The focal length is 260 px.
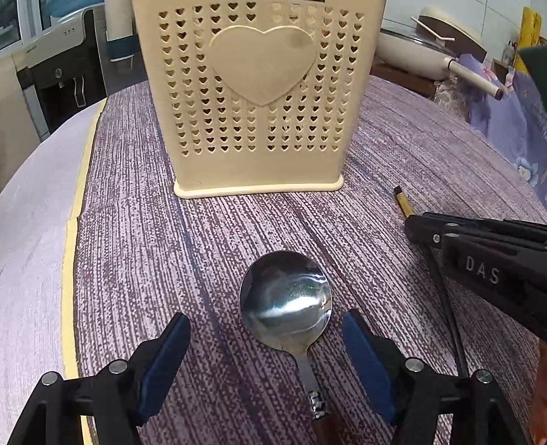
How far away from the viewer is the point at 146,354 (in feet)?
0.239

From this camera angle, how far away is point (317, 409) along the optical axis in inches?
3.72

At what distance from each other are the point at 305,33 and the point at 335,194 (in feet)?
0.395

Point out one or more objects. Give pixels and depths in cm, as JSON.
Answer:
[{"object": "table", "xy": [179, 232], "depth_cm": 16.6}, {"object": "cream utensil holder", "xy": [260, 86], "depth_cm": 13.4}, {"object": "spoon", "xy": [287, 295], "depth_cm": 11.5}]

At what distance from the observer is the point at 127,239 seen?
15.9cm

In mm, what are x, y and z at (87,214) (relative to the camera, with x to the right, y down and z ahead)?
(-149, -10, 172)

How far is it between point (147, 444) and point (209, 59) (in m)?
0.194

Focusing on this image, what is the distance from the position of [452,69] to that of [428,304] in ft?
2.501

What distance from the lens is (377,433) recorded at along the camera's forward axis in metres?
0.084

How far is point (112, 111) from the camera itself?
0.324m

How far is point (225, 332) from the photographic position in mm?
121

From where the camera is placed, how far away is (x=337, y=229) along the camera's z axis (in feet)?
0.565

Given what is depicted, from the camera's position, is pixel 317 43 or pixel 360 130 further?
pixel 360 130

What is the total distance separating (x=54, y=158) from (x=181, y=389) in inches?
12.80

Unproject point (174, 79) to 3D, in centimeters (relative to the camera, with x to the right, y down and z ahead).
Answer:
(-5.4, -8.1, 12.3)

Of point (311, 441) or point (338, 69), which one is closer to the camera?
point (311, 441)

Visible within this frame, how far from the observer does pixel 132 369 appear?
6.4cm

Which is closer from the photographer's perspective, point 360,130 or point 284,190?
point 284,190
